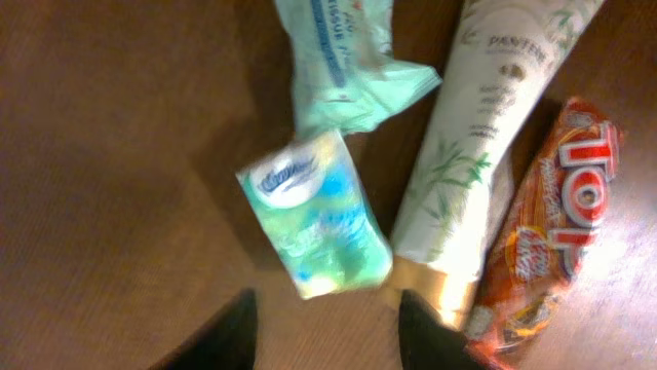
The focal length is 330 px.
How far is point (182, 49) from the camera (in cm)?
19.7
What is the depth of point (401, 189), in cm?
20.8
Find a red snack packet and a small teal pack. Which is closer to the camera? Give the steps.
Red snack packet: pixel (557, 212), depth ≈ 19.0 cm
Small teal pack: pixel (302, 188), depth ≈ 16.7 cm
Depths: 16.7 < 19.0
Answer: small teal pack
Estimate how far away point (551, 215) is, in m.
0.19
